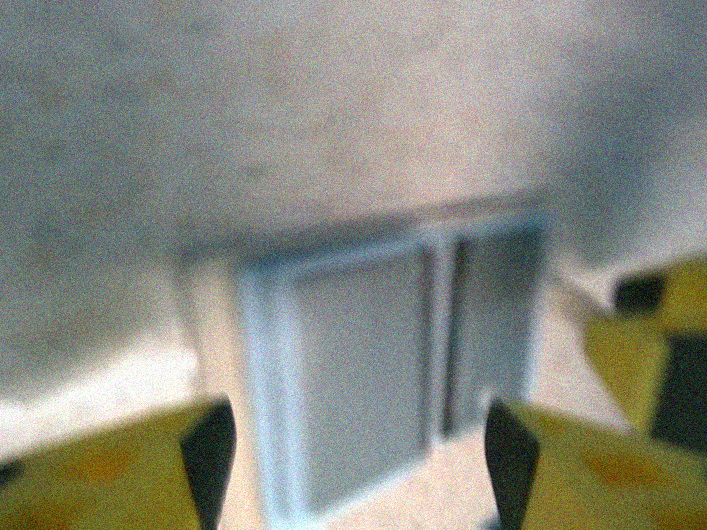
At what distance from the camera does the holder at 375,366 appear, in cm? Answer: Roughly 15.8 cm.
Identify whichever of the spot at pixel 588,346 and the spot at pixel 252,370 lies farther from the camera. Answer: The spot at pixel 588,346.
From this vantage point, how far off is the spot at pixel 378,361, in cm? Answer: Roughly 15.9 cm.
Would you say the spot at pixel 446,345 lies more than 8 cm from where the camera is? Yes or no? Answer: Yes.
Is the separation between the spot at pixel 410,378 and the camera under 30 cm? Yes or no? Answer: Yes.
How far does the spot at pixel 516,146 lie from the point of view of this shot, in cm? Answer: Roughly 17.3 cm.
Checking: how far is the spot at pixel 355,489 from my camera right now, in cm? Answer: Roughly 17.2 cm.
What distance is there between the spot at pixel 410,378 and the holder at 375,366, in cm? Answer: Roughly 2.0 cm.
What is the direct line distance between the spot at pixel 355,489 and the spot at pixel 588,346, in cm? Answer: Roughly 10.7 cm.
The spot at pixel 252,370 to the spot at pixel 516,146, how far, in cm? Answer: Roughly 13.2 cm.
